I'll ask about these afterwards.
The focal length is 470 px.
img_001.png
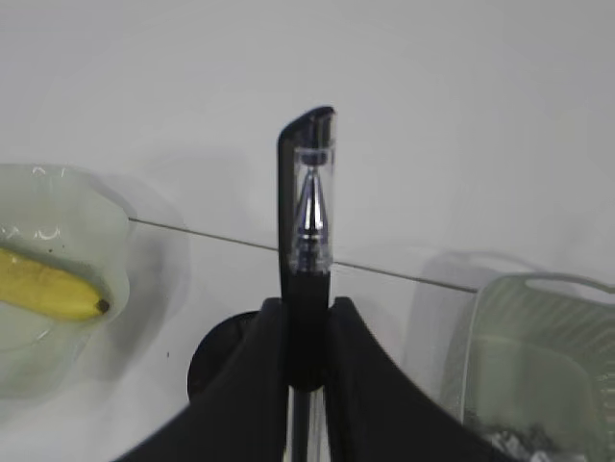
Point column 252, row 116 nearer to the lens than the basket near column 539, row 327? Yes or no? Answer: No
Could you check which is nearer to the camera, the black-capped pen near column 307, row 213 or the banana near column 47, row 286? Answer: The black-capped pen
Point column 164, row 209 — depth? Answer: About 47.1 centimeters
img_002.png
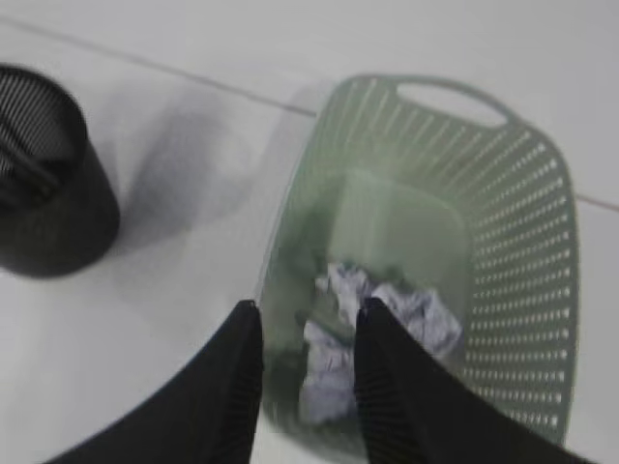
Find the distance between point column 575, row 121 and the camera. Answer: About 40.7 centimeters
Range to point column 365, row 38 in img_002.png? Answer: About 40.5 centimeters
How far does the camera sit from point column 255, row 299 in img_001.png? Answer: About 42.4 centimeters
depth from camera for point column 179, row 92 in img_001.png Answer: About 55.2 centimeters
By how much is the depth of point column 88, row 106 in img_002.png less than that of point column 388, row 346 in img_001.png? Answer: 7.8 centimeters
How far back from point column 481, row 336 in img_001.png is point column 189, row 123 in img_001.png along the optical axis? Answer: About 12.0 centimeters
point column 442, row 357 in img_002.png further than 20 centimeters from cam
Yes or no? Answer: Yes
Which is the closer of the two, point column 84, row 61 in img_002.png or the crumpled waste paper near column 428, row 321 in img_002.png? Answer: The crumpled waste paper near column 428, row 321 in img_002.png
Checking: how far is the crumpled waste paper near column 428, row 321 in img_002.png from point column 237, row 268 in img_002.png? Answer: About 12.1 centimeters
